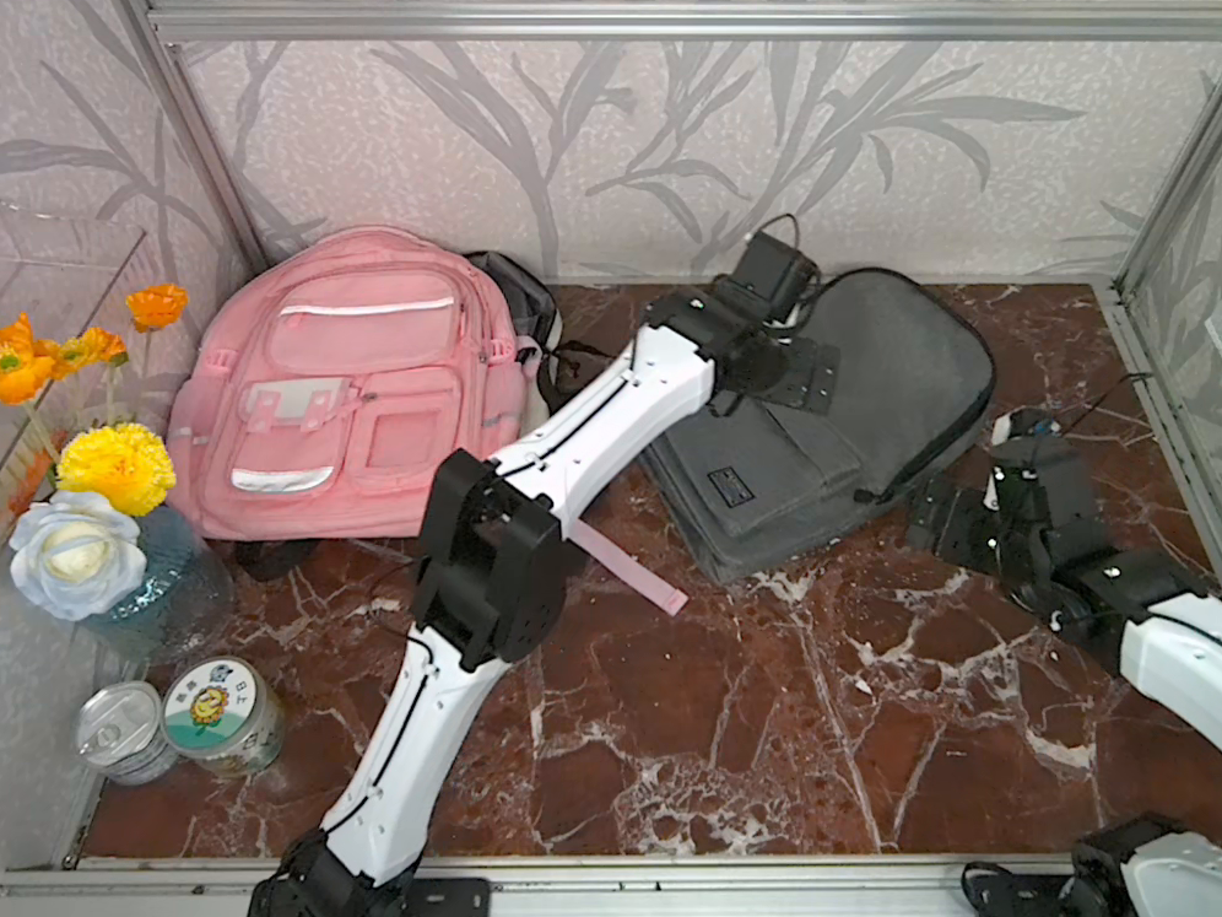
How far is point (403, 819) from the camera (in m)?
0.635
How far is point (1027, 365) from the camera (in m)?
1.159
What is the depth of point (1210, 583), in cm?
95.3
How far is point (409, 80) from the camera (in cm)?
104.0
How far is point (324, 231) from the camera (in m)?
1.200
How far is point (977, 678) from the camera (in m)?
0.893
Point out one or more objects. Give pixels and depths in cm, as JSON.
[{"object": "small orange artificial flower", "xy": [158, 305], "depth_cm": 75.1}, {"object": "green labelled tin can", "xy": [223, 712], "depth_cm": 78.6}, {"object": "silver tin can", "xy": [120, 726], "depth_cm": 80.9}, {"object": "yellow artificial flower", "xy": [128, 463], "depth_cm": 68.3}, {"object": "teal glass vase", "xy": [187, 584], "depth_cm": 85.9}]
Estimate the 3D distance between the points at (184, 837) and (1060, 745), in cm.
80.2
